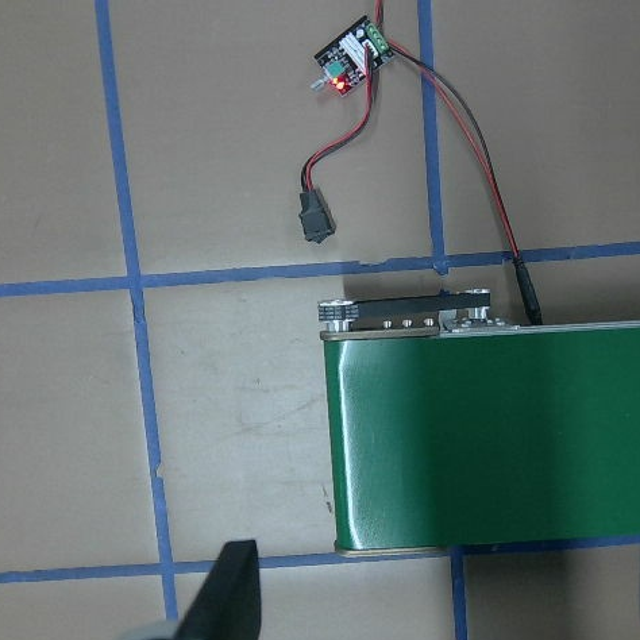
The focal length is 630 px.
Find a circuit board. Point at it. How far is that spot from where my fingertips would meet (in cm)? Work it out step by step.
Where the fingertips would meet: at (445, 551), depth ≈ 16.0 cm
Circuit board: at (340, 60), depth ≈ 46.6 cm
Forward = object depth - fingertip depth = 46.6 - 16.0 = 30.6 cm
Right of the fingertips ≈ -5.4 cm
Down from the fingertips ≈ -25.6 cm
Total distance = sqrt(forward^2 + right^2 + down^2) = sqrt(30.6^2 + (-5.4)^2 + (-25.6)^2) = 40.3 cm
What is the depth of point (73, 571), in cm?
52.1
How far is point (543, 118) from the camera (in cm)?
47.8
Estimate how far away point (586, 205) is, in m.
0.486
